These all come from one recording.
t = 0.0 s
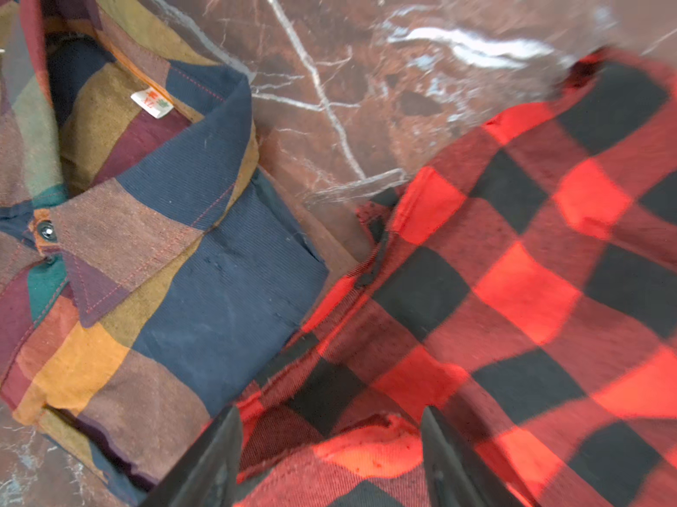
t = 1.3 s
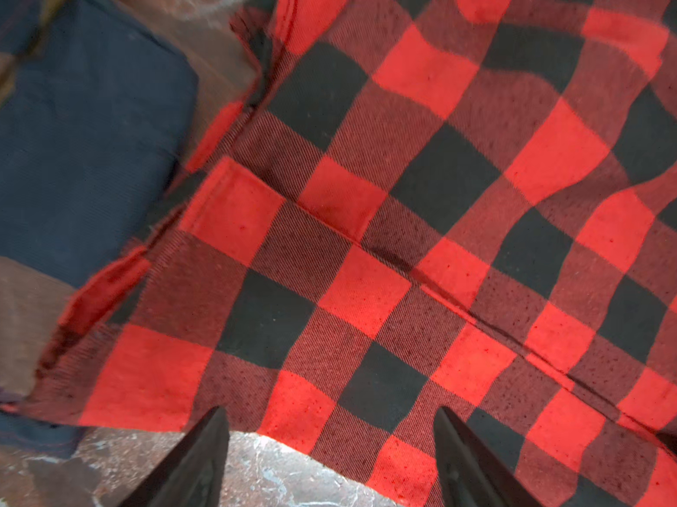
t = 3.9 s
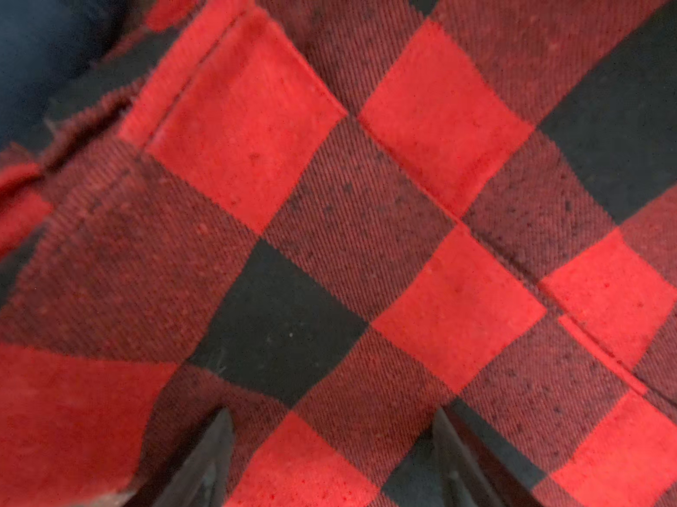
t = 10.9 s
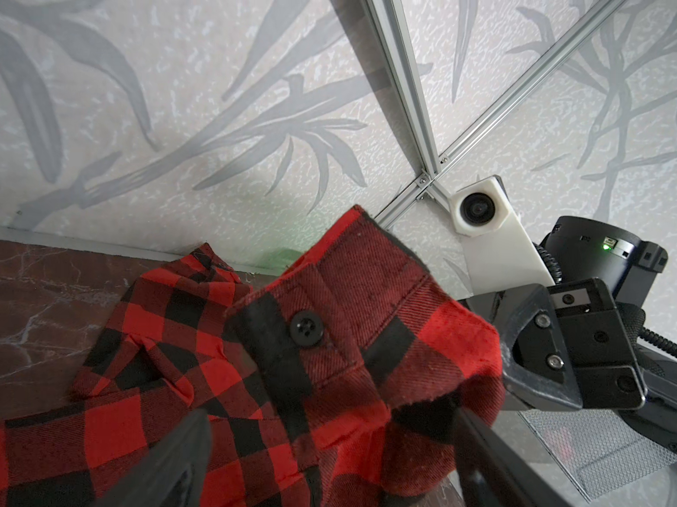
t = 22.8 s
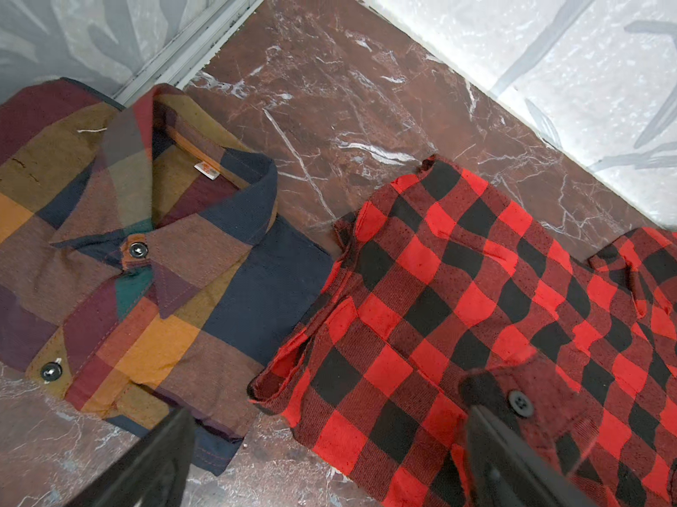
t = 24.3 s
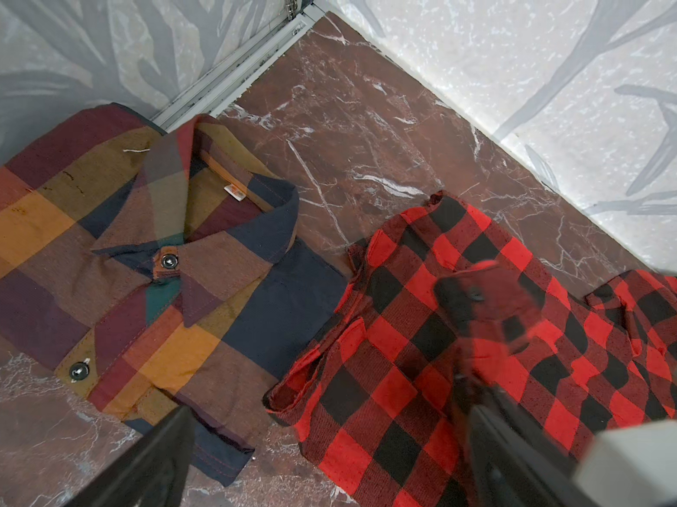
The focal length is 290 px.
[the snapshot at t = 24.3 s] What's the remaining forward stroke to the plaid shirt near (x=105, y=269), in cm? 14.8 centimetres
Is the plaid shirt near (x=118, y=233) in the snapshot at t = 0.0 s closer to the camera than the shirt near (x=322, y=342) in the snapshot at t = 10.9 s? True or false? false
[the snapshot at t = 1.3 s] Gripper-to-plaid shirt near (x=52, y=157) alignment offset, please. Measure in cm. left 11.3 centimetres; up 6.9 centimetres
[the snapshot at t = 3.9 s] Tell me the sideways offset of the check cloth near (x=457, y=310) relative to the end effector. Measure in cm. right 3.7 centimetres
